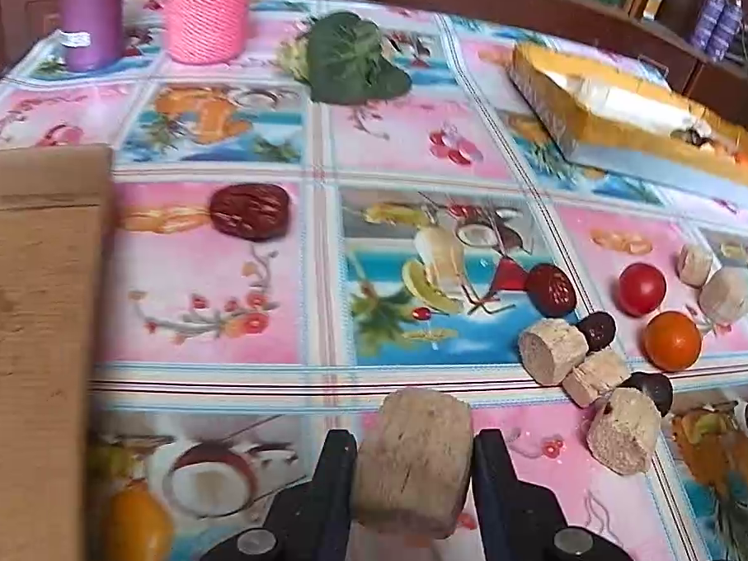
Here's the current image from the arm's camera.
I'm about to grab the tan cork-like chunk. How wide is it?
1.0 inches
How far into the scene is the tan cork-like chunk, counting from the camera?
4.3 inches
